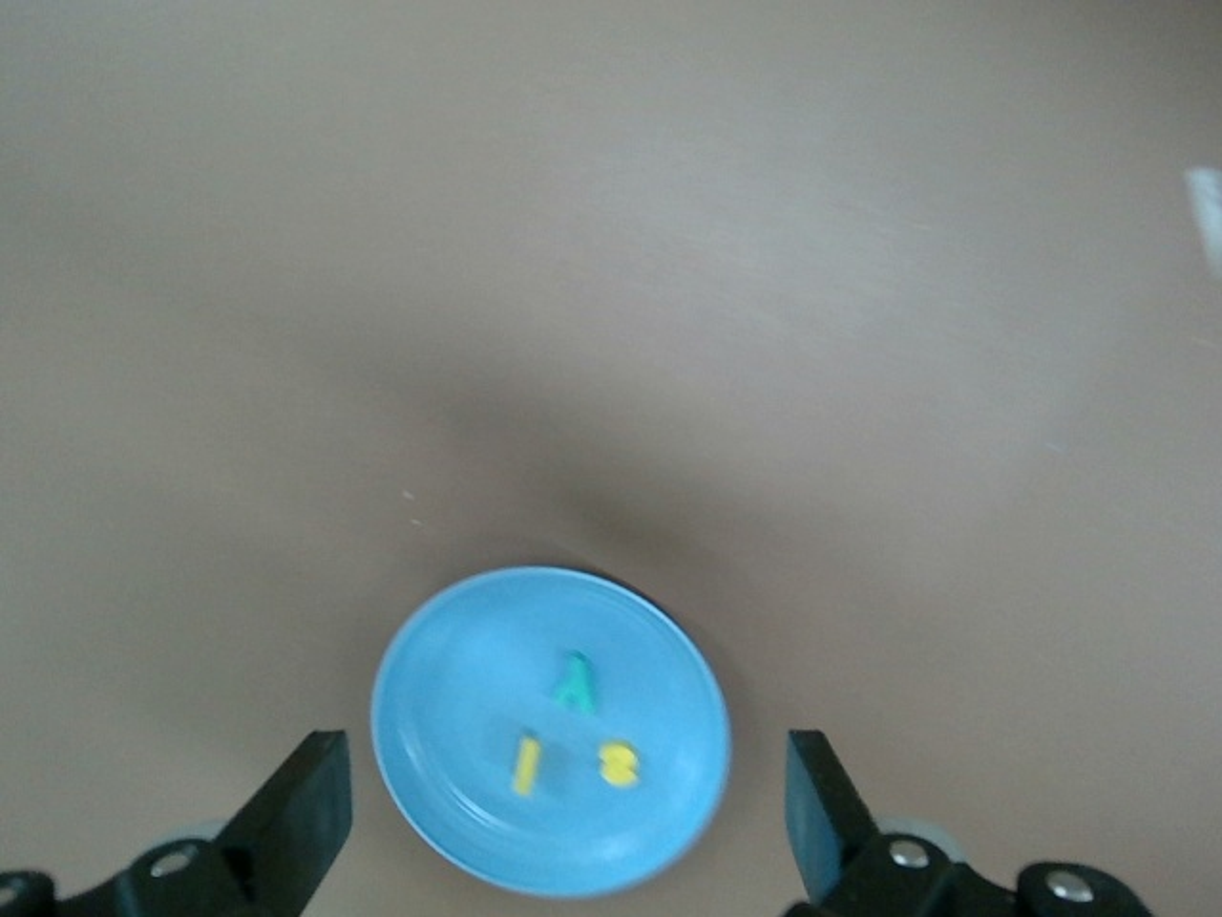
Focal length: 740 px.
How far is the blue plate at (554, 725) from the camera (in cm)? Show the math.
True span ≈ 19.9 cm
Opposite edges: (373, 731), (728, 731)
Span in pixels = 728 − 373 = 355 px
Depth = focal length × true span / span in pixels = 740 × 19.9 / 355 = 41.5 cm
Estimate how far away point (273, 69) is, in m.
0.38
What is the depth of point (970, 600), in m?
0.40
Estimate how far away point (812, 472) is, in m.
0.40
